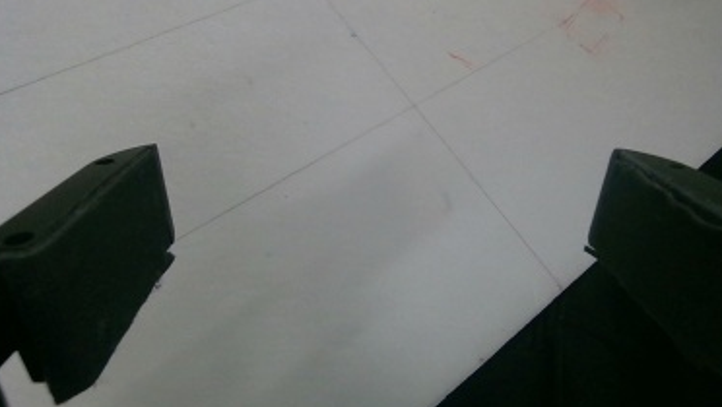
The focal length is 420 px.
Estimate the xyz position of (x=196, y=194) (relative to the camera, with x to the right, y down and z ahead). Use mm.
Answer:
(-67, -4, 171)

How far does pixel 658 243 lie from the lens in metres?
0.073

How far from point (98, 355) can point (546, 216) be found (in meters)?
0.186

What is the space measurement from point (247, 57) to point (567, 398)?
0.204 metres

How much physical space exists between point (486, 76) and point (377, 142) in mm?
75

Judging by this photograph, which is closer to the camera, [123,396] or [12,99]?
[123,396]

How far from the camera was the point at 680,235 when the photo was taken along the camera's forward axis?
0.224 ft

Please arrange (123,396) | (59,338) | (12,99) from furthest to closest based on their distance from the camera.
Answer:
(12,99) > (123,396) > (59,338)

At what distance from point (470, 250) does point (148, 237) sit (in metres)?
0.138

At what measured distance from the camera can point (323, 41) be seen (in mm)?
211

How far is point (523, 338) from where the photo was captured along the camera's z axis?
0.175m

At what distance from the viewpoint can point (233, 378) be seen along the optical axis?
0.151 m

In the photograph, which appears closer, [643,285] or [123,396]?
[643,285]

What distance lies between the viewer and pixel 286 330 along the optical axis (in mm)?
160

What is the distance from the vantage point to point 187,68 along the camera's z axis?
191 millimetres

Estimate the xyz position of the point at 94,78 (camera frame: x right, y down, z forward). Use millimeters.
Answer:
(-117, -55, 181)

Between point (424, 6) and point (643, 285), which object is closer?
point (643, 285)

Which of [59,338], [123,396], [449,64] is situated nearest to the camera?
[59,338]

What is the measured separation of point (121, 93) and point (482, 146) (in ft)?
0.546

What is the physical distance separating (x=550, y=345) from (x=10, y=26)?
27.2cm

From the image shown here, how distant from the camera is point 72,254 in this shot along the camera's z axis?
60 mm

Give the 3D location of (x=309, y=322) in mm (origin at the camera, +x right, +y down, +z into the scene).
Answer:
(-20, 46, 162)

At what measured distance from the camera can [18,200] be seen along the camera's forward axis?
0.518ft
